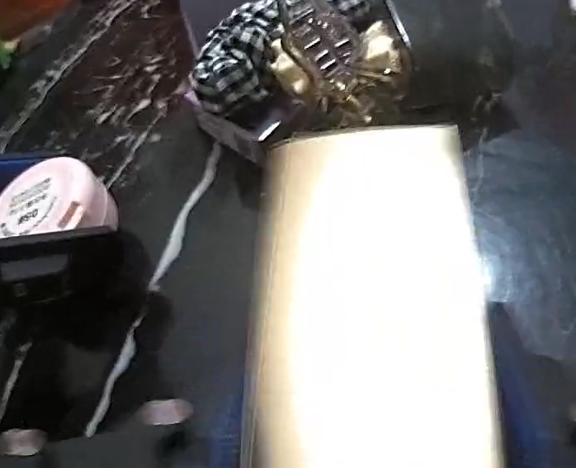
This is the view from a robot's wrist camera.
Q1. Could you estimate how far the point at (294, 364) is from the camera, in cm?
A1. about 9.7 centimeters

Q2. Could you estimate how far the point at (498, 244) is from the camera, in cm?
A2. about 14.1 centimeters

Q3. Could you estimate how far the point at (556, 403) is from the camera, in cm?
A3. about 7.8 centimeters

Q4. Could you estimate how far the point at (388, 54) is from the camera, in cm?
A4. about 15.1 centimeters

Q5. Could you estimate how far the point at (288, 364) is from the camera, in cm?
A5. about 9.7 centimeters

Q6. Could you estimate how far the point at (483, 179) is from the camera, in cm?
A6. about 15.7 centimeters

